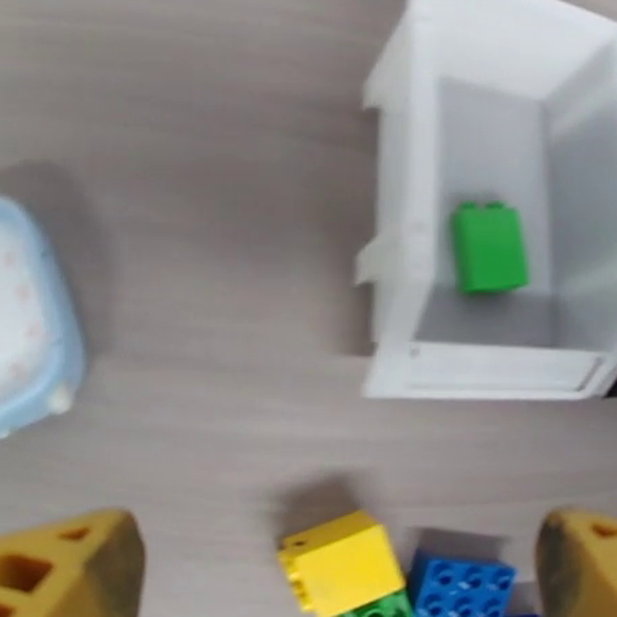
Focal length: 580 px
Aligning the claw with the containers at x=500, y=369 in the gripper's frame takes 6.9 centimetres right and 5.7 centimetres down.
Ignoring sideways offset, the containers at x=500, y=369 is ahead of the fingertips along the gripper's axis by 12.4 centimetres.
